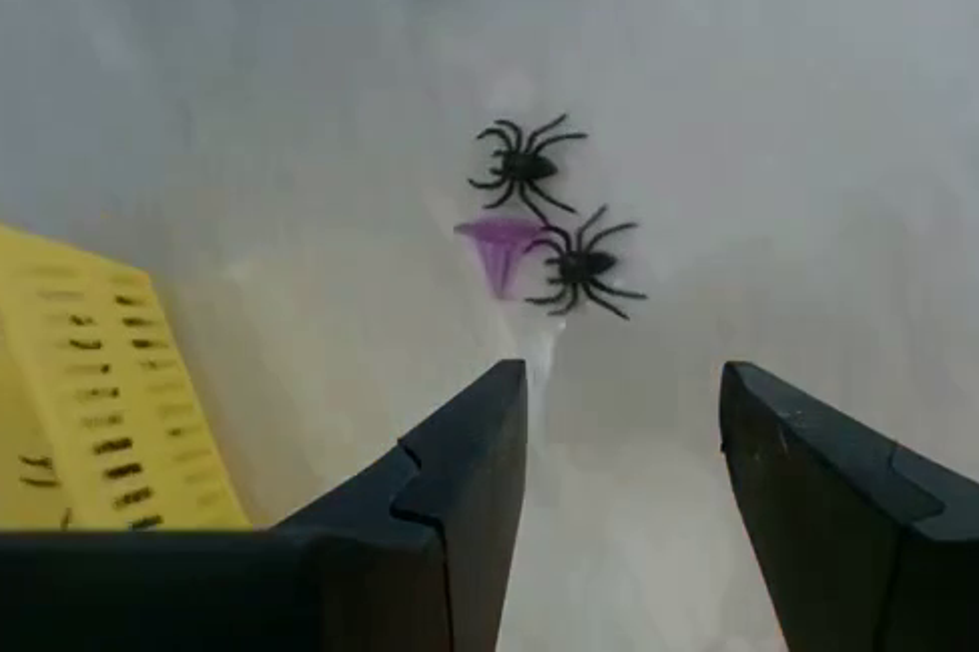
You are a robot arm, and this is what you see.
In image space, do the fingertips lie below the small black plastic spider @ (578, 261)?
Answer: yes
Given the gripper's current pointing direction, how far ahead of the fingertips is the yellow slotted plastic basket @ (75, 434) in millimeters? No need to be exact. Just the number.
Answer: 38
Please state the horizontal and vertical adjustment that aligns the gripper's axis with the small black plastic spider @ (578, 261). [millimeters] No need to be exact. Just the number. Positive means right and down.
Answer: -10, -1
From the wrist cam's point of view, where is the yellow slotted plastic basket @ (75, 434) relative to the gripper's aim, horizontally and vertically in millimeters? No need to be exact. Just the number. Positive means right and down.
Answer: -132, 33
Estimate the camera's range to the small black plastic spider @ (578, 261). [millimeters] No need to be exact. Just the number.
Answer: 175
